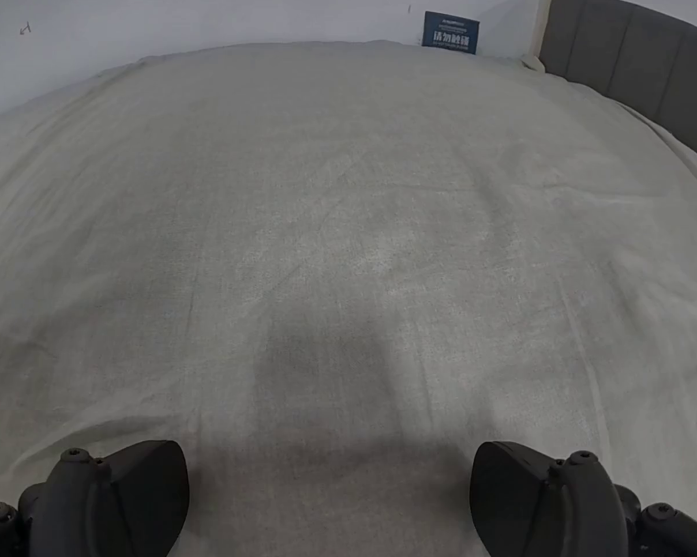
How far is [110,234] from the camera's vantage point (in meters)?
0.150

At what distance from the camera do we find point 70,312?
115 mm

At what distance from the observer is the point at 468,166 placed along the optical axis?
214 millimetres

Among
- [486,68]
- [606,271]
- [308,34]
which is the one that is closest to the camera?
[606,271]

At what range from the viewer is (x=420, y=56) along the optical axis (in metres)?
0.570

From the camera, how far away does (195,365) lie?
0.108 metres

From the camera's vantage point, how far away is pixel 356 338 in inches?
4.80

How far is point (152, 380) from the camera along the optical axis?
102 millimetres

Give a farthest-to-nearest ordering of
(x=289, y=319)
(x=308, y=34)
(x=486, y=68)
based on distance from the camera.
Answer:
(x=308, y=34) → (x=486, y=68) → (x=289, y=319)

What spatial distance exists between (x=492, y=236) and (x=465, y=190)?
0.137 ft

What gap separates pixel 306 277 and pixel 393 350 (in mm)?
48

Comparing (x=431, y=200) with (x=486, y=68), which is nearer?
(x=431, y=200)

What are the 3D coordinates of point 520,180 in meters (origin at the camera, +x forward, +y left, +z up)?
(0.210, -0.124, 0.072)

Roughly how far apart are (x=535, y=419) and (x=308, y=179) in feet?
0.556

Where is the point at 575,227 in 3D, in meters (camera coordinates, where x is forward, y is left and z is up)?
(0.181, -0.148, 0.035)

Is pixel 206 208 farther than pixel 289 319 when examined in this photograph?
Yes

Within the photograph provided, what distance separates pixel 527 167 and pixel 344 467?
0.244 meters

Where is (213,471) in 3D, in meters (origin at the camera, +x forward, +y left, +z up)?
(0.085, 0.042, -0.060)

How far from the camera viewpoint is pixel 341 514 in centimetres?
8.1

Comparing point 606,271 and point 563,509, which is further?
point 606,271

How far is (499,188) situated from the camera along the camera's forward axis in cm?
20.0

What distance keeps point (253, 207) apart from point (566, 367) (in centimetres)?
17.1

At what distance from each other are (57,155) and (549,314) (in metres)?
0.408
